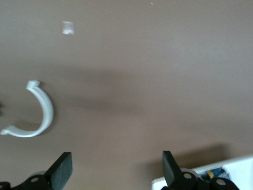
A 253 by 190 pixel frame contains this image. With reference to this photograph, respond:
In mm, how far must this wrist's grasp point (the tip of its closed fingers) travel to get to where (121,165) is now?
342

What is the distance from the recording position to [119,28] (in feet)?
1.241

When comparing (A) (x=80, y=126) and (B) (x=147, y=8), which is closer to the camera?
(B) (x=147, y=8)

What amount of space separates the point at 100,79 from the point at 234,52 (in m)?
0.343

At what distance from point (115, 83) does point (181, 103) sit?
185mm

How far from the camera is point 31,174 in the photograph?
1.642 feet

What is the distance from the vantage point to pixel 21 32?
0.396 m

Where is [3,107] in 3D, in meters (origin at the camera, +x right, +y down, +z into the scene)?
(-0.367, 0.032, 0.450)

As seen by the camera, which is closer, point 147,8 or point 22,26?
point 147,8

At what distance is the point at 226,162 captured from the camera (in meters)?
0.443

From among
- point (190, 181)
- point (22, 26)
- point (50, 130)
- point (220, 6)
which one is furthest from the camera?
point (50, 130)

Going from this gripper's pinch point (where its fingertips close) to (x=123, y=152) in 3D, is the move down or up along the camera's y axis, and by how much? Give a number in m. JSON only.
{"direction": "down", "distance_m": 0.105}

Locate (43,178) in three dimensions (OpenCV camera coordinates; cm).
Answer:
(-5.9, 5.7, 10.6)

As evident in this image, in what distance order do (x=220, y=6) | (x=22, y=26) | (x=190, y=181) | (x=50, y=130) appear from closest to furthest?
(x=190, y=181)
(x=220, y=6)
(x=22, y=26)
(x=50, y=130)

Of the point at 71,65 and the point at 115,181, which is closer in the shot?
the point at 71,65

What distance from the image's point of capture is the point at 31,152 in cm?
48.1

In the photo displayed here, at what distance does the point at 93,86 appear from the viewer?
16.42 inches

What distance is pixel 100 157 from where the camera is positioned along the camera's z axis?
1.538 ft

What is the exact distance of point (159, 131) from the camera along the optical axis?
43.6 cm

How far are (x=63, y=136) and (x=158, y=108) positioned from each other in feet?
0.976

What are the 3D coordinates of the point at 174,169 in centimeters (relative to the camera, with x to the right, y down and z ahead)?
(3.5, 5.5, 11.5)

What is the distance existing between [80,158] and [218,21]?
0.533 meters

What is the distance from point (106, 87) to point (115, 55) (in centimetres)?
8.8

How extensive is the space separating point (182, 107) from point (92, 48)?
0.943 feet

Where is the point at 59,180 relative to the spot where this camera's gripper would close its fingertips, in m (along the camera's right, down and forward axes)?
(-0.045, 0.006, -0.040)

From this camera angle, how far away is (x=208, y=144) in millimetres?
436

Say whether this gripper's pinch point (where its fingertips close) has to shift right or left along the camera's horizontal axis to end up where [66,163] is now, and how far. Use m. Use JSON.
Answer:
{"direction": "left", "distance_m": 0.045}
